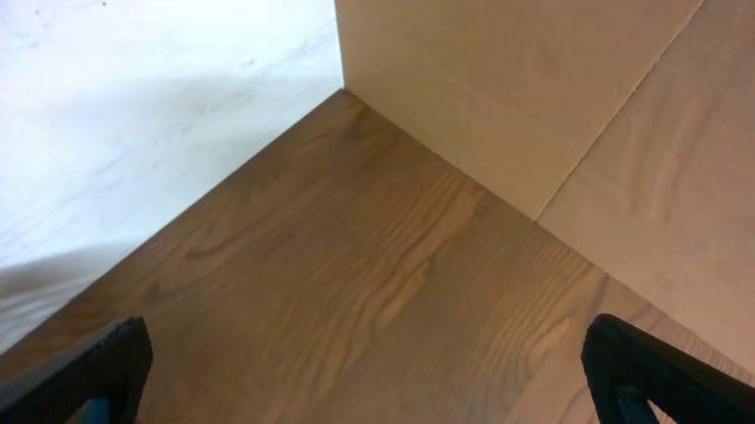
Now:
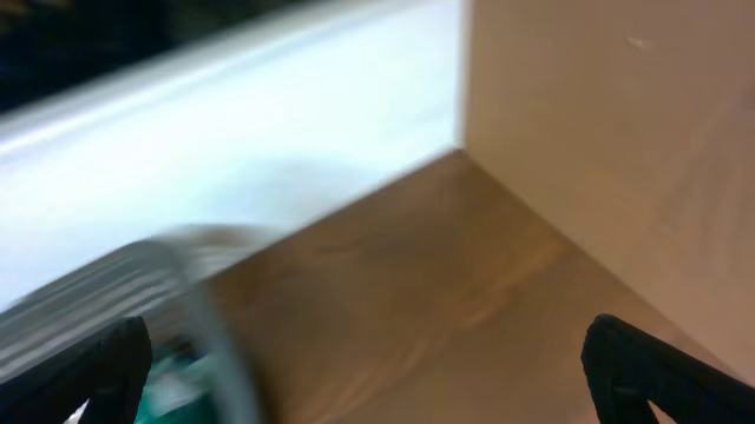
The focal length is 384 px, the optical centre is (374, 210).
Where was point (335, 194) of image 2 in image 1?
[193, 179]
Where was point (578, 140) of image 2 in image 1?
[488, 74]
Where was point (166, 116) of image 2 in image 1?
out of view
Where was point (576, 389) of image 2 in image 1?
[513, 363]
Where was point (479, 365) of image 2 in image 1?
[408, 363]
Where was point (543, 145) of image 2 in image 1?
[444, 81]
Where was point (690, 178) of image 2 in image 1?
[627, 117]
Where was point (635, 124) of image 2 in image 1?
[560, 51]
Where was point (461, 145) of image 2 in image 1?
[346, 84]
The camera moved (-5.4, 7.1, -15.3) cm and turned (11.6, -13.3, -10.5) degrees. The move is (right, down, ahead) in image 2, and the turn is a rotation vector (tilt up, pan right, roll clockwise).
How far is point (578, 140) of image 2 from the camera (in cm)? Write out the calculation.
In image 1: (488, 74)
Lens distortion: small
Without the rotation = (488, 74) rotated by (-11.6, 13.3, 10.5) degrees = (604, 179)
Shift in y = 179 - 140 = 39 px
Pixels from centre = 179 - 210 = -31 px
Depth = (focal length * move down - pixels from centre * move ahead) / shift = (384 * 7.1 - (-31) * (-15.3)) / 39 = (2726.4 - 474.3) / 39 = 2252.1 / 39 = 57.7 cm
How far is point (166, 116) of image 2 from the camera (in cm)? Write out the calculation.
In image 1: out of view, so can't triangulate
Estimated depth ≈ 51.8 cm
